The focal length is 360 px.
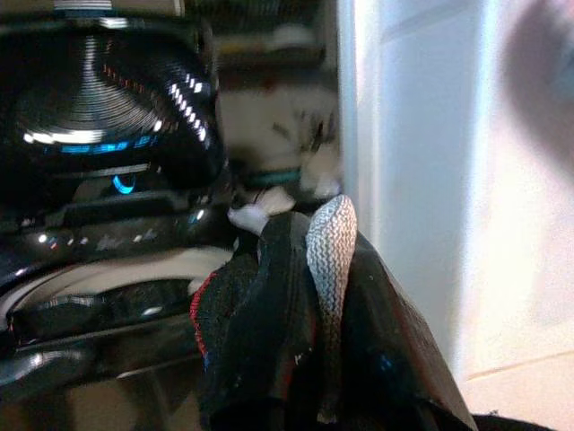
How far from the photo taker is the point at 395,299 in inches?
2.45

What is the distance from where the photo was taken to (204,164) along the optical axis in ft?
2.490

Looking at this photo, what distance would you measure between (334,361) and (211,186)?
73.8cm

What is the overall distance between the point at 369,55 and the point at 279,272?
336mm

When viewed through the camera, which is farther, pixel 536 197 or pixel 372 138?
pixel 372 138

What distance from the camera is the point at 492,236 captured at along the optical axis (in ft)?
0.893

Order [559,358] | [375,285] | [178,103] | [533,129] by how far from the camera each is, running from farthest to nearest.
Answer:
[178,103]
[559,358]
[533,129]
[375,285]

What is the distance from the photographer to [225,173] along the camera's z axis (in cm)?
77.6

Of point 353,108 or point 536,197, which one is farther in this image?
point 353,108

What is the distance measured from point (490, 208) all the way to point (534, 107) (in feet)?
0.246

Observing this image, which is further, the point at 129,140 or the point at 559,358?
the point at 129,140

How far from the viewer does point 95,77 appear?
707mm

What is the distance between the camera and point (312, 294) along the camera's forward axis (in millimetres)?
62

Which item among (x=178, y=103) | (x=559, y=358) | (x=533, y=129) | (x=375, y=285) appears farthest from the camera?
(x=178, y=103)

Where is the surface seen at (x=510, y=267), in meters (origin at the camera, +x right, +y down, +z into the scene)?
(0.178, 0.045, 0.284)

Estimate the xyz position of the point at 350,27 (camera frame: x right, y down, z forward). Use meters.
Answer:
(0.064, -0.178, 0.352)

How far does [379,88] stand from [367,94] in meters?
0.016

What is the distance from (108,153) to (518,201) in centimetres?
70.2

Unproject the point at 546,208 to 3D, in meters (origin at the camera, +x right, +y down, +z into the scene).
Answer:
(0.200, -0.001, 0.274)

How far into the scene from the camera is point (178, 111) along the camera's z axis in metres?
0.722

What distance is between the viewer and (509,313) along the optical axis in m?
0.298

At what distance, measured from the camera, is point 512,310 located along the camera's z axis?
0.975 feet

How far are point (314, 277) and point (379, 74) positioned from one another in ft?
1.050
